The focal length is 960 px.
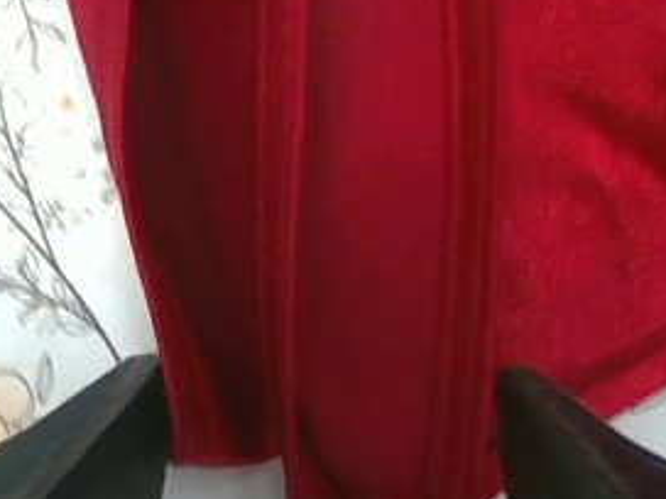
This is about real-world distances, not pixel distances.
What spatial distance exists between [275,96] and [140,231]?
29mm

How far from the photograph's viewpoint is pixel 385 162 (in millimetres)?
151

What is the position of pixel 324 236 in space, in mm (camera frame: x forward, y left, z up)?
(151, 1, 2)

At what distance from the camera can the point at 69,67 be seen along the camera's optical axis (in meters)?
0.149

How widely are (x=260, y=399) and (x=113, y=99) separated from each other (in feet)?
0.169

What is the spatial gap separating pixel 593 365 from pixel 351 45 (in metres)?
0.065

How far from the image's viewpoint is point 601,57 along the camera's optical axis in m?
0.154

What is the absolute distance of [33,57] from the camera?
0.486ft

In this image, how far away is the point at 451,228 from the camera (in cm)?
15.1

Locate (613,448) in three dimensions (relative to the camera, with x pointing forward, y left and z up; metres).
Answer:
(0.104, -0.030, -0.022)

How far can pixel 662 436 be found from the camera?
0.164 metres

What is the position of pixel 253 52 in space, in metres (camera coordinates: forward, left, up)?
(0.147, 0.012, 0.030)

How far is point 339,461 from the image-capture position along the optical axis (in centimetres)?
15.3

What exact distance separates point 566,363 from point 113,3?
0.091m

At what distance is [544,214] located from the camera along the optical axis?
0.507 feet

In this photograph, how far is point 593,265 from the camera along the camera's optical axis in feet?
0.514

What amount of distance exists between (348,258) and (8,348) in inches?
2.16
